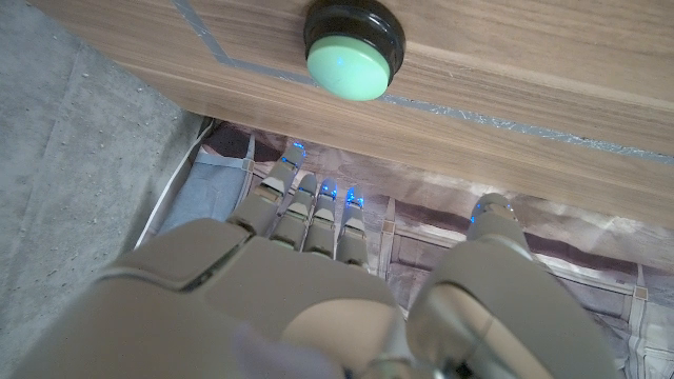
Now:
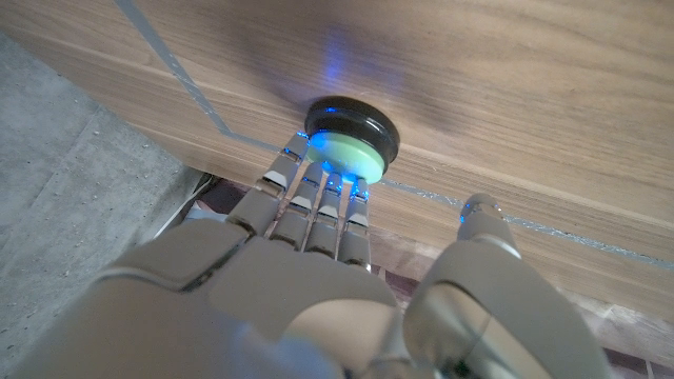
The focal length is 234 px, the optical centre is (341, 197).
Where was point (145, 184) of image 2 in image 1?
[148, 132]
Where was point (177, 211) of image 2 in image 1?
[184, 158]
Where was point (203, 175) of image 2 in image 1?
[204, 119]
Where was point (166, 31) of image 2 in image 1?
out of view
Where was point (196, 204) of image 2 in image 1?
[202, 149]
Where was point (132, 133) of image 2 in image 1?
[122, 74]
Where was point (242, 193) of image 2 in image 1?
[246, 135]
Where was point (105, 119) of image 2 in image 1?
[91, 59]
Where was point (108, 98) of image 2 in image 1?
[89, 30]
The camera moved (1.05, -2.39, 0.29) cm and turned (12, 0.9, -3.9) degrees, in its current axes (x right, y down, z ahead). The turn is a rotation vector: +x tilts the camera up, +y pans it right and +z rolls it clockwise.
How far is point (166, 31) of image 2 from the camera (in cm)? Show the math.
Match in image 1: out of view, so can't triangulate
Depth by eye ≈ 16.8 cm
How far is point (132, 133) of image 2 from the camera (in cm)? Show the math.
Match in image 1: (122, 74)
Lens distortion: small, but non-square pixels can throw off triangulation
Depth by eye ≈ 42.4 cm
